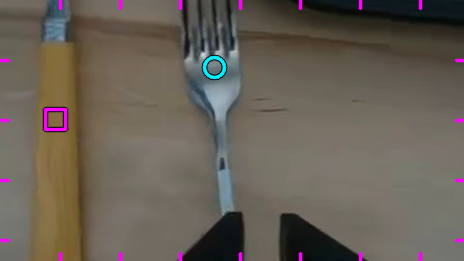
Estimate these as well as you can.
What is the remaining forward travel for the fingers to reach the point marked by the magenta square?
51 mm more.
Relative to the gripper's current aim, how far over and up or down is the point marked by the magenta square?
It needs 72 mm left and 18 mm up.
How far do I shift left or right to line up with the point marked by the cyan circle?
15 mm left, roughly.
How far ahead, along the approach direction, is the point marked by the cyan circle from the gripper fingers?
67 mm.
